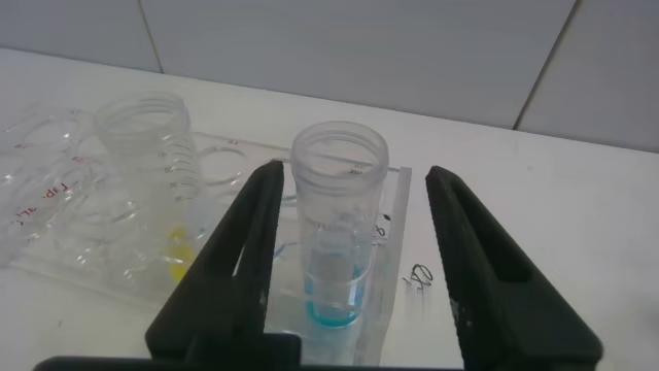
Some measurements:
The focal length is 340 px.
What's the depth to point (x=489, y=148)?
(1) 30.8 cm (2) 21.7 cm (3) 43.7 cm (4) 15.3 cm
(1) 30.8 cm
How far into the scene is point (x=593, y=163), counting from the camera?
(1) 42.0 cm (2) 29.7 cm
(2) 29.7 cm
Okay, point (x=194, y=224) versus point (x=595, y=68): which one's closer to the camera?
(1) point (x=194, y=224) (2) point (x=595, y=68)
(1) point (x=194, y=224)
